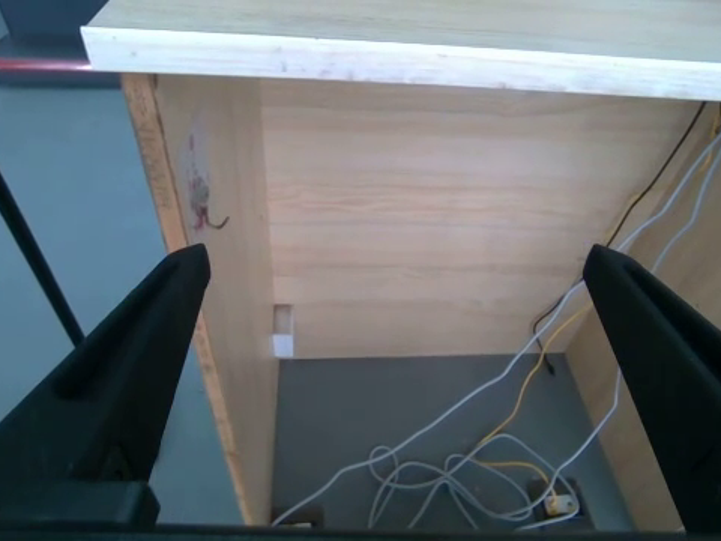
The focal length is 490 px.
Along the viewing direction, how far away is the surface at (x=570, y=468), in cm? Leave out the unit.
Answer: 109.1
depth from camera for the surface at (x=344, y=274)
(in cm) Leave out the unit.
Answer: 101.4
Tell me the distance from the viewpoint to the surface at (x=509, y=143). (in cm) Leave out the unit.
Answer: 83.8
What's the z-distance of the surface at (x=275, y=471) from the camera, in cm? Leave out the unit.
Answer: 103.2
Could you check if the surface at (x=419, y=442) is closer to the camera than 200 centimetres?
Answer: Yep
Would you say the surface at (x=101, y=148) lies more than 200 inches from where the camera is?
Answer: Nope
